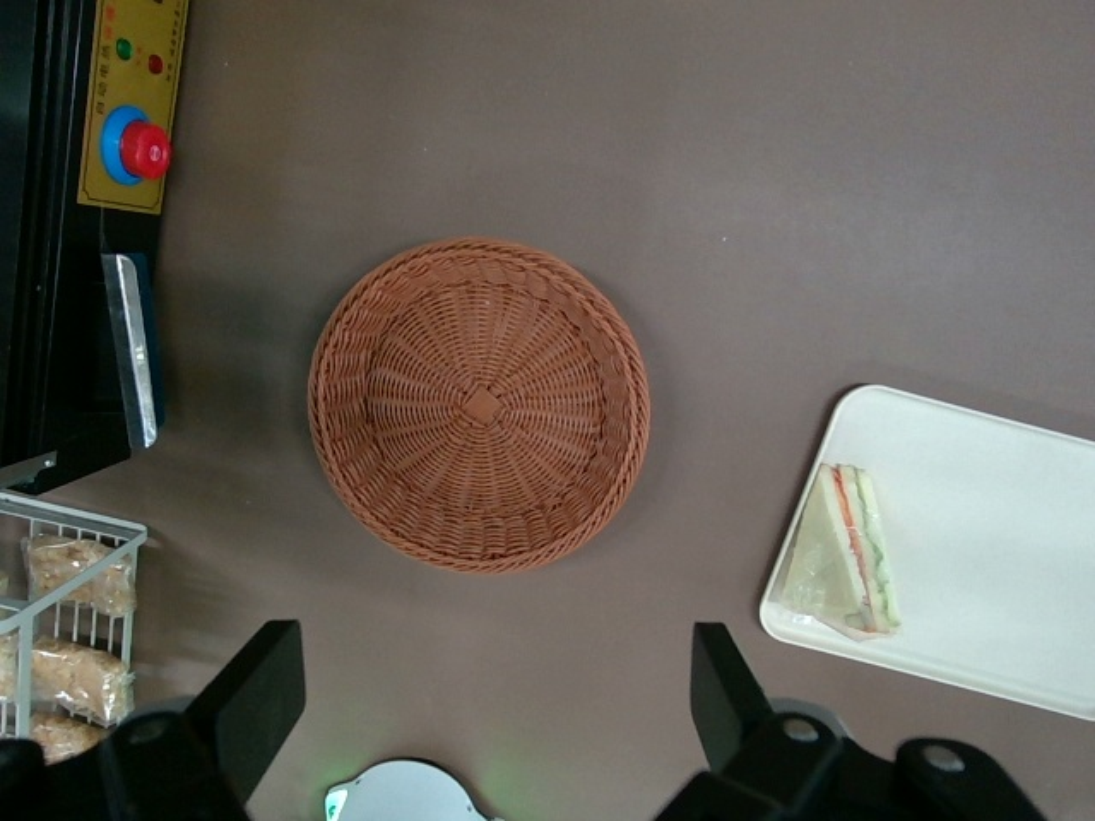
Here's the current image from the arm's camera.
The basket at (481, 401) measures 28.9 centimetres across.
